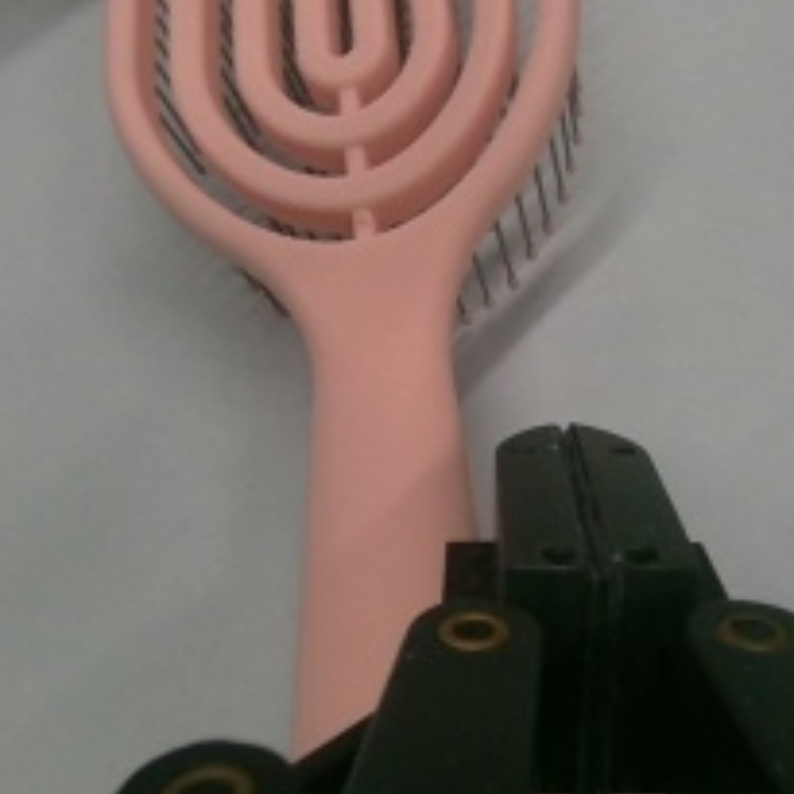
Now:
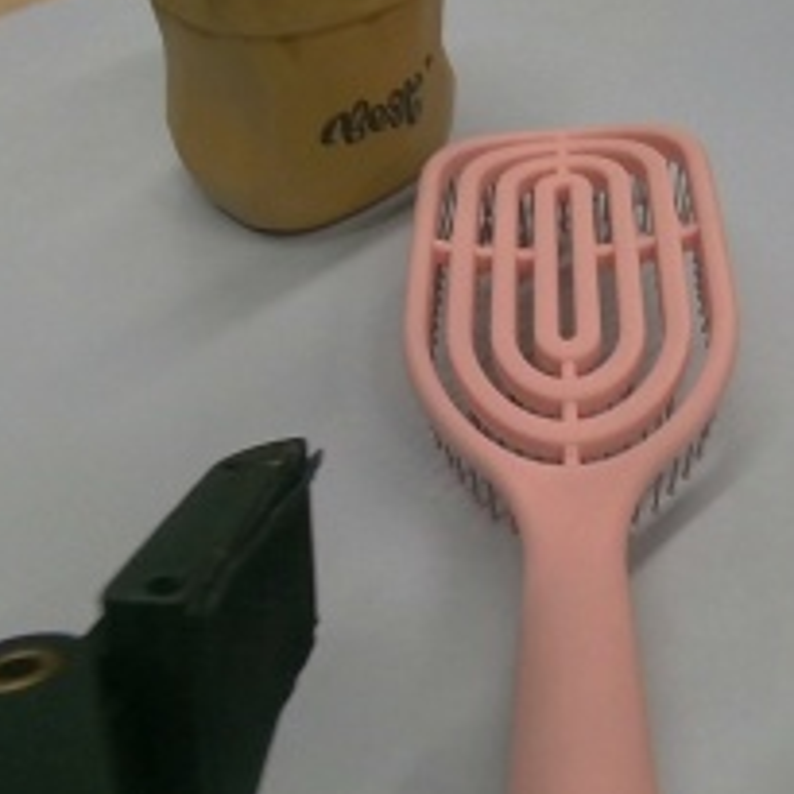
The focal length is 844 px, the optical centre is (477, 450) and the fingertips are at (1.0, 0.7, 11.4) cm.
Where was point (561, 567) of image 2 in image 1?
[354, 386]
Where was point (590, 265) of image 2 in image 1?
out of view
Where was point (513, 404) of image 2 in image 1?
[273, 162]
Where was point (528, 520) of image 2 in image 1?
[310, 325]
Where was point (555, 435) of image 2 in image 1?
[335, 199]
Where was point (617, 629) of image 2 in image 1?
[438, 462]
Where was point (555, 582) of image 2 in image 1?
[345, 404]
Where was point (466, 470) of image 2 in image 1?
[229, 261]
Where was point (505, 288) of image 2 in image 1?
out of view
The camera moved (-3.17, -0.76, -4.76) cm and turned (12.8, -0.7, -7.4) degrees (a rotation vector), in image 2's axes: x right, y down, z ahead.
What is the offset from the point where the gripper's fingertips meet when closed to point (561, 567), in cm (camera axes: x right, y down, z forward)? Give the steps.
Same point in image 1: (354, 386)
Lens distortion: small
With the camera's turn undone = (354, 386) rotated by (-12.8, 0.7, 7.4) degrees = (361, 560)
Parallax in x = 361 - 561 = -200 px
Pixels from centre = 361 - 477 = -116 px
Depth = (focal length * move right - pixels from centre * move ahead) / parallax = (844 * (-3.17) - (-116) * (-4.76)) / (-200) = (-2675.48 - 552.16) / (-200) = -3227.64 / (-200) = 16.1 cm
Right of the camera = (x - centre x) * depth / focal length = (561 - 477) * 16.1 / 844 = 1.6 cm
Down from the camera = (y - centre y) * depth / focal length = (567 - 450) * 16.1 / 844 = 2.2 cm
Offset = (right, down, depth) - fingertips = (1.6, 2.2, 16.1) - (1.0, 0.7, 11.4) = (0.6, 1.5, 4.7) cm
Between the fingers? no
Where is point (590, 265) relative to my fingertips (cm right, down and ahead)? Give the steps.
Same point in image 1: out of view, so can't triangulate
Estimated depth ~ 19.2 cm
Right of the camera = (x - centre x) * depth / focal length = (590 - 477) * 19.2 / 844 = 2.6 cm
Down from the camera = (y - centre y) * depth / focal length = (265 - 450) * 19.2 / 844 = -4.2 cm
Offset = (right, down, depth) - fingertips = (2.6, -4.2, 19.2) - (1.0, 0.7, 11.4) = (1.6, -4.9, 7.8) cm
Between the fingers? no
